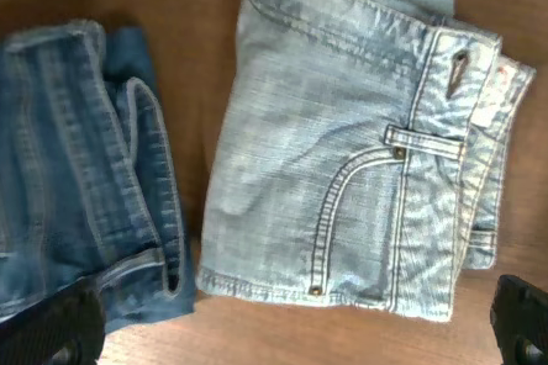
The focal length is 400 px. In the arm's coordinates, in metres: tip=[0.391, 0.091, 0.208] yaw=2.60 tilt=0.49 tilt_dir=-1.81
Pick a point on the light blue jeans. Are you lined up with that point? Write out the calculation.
Light blue jeans: at (353, 199)
Spot straight below the gripper: (342, 209)
Offset right in the image ≈ 0.008 m
Offset up in the image ≈ 0.008 m
Image right, in the arm's axes = (cos(yaw), sin(yaw)) = (cos(2.60), sin(2.60)) = (-0.857, 0.516)
Image up, in the arm's axes = (-sin(yaw), cos(yaw)) = (-0.516, -0.857)
Move = offset right · image right + offset up · image up = 0.008 · (-0.857, 0.516) + 0.008 · (-0.516, -0.857) = (-0.011, -0.003) m
Target = tip + move = (0.391, 0.091) + (-0.011, -0.003) = (0.380, 0.088) m
Distance to move = √((-0.011)² + (-0.003)²) = 0.011 m
Lined up (within 0.02 m)? 0.011 < 0.02, so yes
